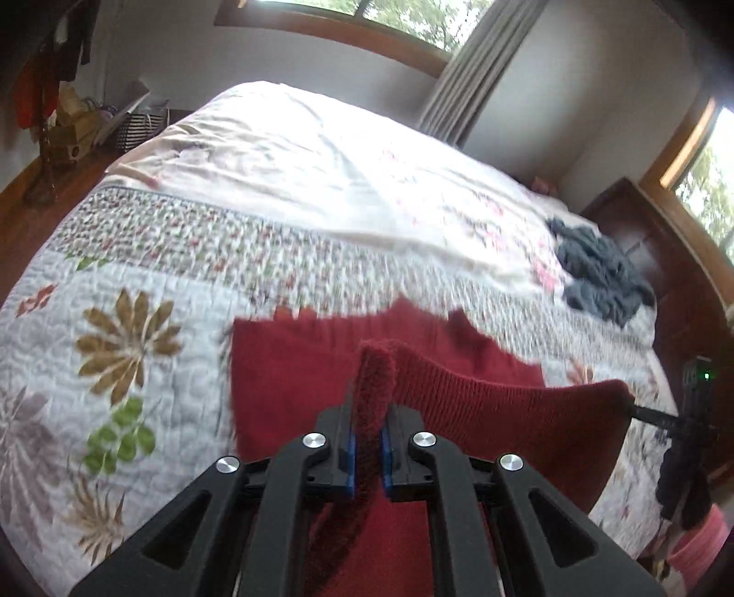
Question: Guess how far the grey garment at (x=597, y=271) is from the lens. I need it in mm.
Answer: approximately 800mm

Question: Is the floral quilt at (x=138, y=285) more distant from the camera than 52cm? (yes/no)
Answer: no

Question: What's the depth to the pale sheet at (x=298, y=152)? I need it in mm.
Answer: approximately 607mm

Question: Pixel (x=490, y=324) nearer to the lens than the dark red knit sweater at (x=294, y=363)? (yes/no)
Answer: no

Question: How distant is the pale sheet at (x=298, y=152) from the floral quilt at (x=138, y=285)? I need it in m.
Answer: approximately 0.518m

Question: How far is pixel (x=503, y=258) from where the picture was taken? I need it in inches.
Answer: approximately 26.6in

